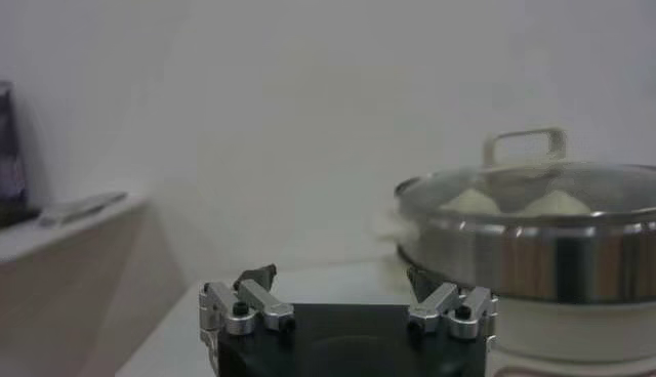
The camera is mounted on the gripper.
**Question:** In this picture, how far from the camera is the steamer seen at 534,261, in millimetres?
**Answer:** Somewhere near 263 mm.

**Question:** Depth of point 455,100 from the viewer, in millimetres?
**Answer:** I'd say 693 mm.

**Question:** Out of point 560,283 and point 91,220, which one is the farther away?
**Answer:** Point 91,220, by depth.

